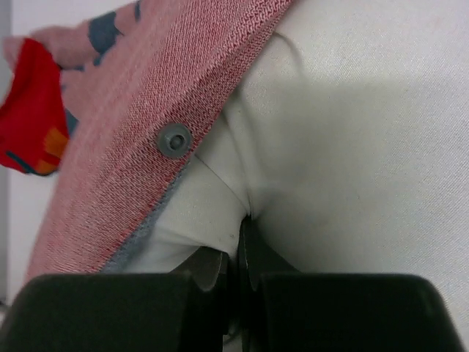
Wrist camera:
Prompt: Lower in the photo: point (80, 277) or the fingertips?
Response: Point (80, 277)

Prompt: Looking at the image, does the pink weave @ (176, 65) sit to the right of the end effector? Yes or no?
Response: No

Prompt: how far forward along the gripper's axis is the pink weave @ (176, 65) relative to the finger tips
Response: 0.007 metres

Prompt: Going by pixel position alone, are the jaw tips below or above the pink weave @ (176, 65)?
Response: Below

